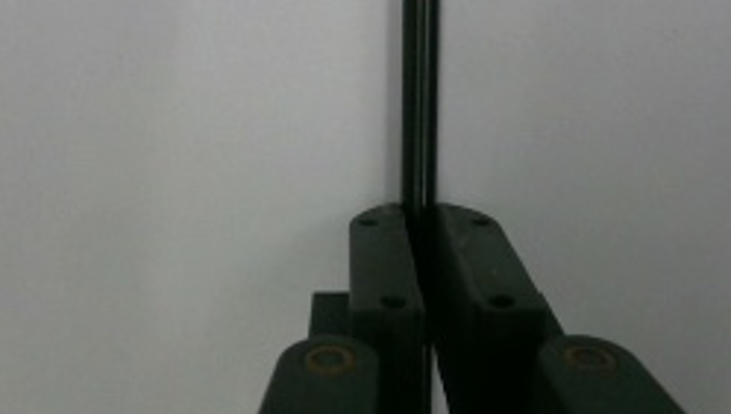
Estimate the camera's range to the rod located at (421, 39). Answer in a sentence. The rod located at (421, 39) lies at roughly 108 millimetres from the camera.
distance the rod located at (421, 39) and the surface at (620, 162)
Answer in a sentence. In the real scene, the rod located at (421, 39) and the surface at (620, 162) are separated by 41 millimetres, point to point.
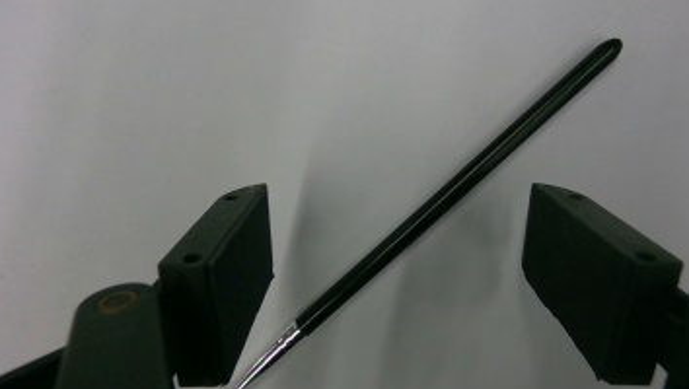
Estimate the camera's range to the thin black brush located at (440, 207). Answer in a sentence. The thin black brush located at (440, 207) lies at roughly 120 millimetres from the camera.
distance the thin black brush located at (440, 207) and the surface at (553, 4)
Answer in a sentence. In the real scene, the thin black brush located at (440, 207) and the surface at (553, 4) are separated by 66 millimetres, point to point.
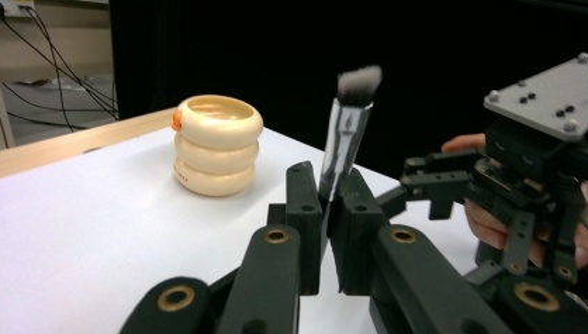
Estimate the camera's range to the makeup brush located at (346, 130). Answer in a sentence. The makeup brush located at (346, 130) lies at roughly 75 millimetres from the camera.
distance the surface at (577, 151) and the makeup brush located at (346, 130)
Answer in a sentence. In the real scene, the surface at (577, 151) and the makeup brush located at (346, 130) are separated by 187 millimetres, point to point.
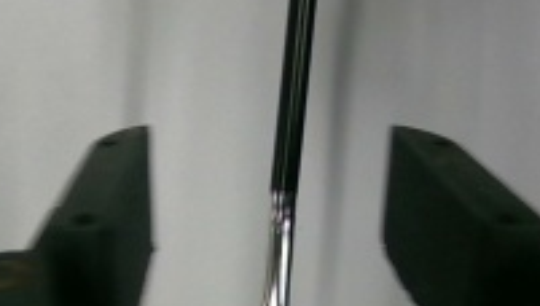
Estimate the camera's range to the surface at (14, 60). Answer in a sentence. The surface at (14, 60) lies at roughly 197 millimetres from the camera.
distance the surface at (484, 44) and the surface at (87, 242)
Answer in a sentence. In the real scene, the surface at (484, 44) and the surface at (87, 242) are separated by 178 millimetres, point to point.
